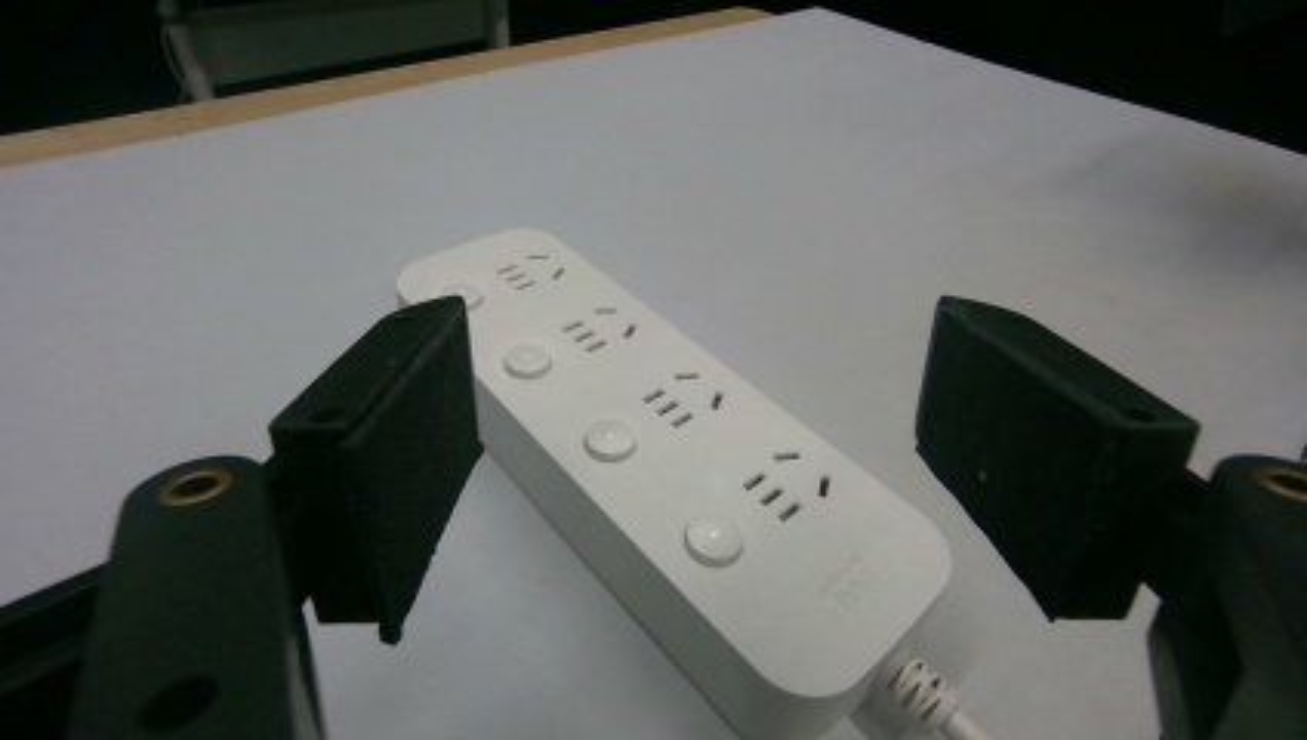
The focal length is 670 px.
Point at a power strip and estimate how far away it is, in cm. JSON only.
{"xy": [766, 556], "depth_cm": 16.8}
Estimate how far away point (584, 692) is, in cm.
16.9
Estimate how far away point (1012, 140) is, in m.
0.479
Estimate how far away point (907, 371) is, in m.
0.274
